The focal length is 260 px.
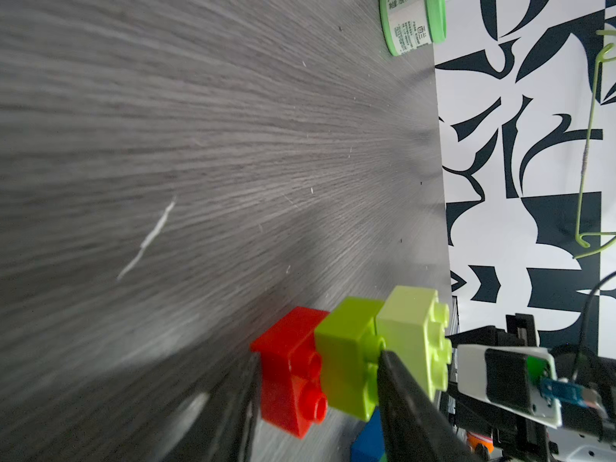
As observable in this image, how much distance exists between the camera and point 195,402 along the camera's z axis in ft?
0.250

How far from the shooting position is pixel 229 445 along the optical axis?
65mm

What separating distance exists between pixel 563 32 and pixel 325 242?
70.0cm

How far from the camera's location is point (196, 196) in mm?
75

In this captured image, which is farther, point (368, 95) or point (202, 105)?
point (368, 95)

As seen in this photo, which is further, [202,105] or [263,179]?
[263,179]

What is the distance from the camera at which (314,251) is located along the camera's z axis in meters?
0.129

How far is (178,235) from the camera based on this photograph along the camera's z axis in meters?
0.071

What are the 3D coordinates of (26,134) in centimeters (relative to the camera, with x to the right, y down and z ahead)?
(-5.2, -1.7, 4.7)

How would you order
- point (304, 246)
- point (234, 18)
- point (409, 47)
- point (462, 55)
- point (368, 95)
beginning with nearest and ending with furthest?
point (234, 18), point (304, 246), point (368, 95), point (409, 47), point (462, 55)

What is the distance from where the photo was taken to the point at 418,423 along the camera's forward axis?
2.42 inches

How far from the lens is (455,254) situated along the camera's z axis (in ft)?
2.182

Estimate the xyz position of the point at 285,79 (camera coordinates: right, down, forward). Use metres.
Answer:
(-0.010, -0.062, 0.110)

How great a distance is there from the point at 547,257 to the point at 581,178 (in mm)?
166

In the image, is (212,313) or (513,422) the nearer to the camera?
(212,313)

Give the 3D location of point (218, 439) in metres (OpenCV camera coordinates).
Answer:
(-0.021, 0.045, 0.061)

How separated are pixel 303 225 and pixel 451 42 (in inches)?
26.83

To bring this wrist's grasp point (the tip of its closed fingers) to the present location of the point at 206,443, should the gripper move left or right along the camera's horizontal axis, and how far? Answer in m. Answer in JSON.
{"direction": "left", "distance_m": 0.024}

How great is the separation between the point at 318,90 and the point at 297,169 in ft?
0.159

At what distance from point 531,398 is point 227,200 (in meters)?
0.195

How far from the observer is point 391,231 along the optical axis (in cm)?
24.1

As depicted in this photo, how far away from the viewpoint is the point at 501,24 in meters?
0.525

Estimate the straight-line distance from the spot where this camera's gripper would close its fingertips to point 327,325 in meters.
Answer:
0.017

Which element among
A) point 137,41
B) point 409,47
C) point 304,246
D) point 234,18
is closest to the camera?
point 137,41

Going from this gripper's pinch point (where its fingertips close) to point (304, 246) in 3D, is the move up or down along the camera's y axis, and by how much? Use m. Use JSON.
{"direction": "up", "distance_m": 0.042}

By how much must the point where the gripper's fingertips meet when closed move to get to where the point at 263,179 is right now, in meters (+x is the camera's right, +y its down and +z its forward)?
(-0.017, -0.067, 0.002)

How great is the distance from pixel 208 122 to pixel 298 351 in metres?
0.076
